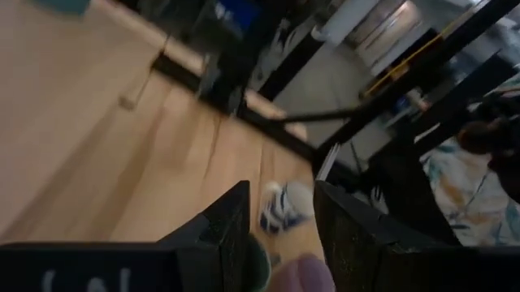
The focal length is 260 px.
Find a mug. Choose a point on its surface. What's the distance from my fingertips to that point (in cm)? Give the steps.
Where the fingertips would meet: at (286, 194), depth ≈ 11.0 cm
Mug: at (288, 210), depth ≈ 49.8 cm
Ahead = object depth − fingertip depth = 49.8 − 11.0 = 38.8 cm
Right of the fingertips ≈ 4.0 cm
Down from the fingertips ≈ 9.8 cm
Straight-line distance = √(ahead² + right² + down²) = √(38.8² + 4.0² + 9.8²) = 40.2 cm
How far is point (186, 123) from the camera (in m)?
0.611
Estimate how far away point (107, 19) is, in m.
0.423
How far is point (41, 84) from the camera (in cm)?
28.4
